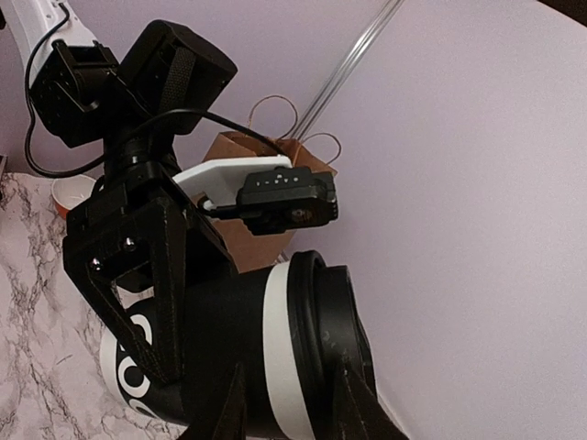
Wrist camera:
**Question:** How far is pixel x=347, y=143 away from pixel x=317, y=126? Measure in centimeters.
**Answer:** Straight line: 12.6 centimeters.

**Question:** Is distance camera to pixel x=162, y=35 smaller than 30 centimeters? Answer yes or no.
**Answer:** Yes

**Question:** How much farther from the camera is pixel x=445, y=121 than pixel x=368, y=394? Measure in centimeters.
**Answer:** Looks like 56.6 centimeters.

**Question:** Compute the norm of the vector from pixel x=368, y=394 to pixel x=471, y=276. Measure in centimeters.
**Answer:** Roughly 61.1 centimeters.

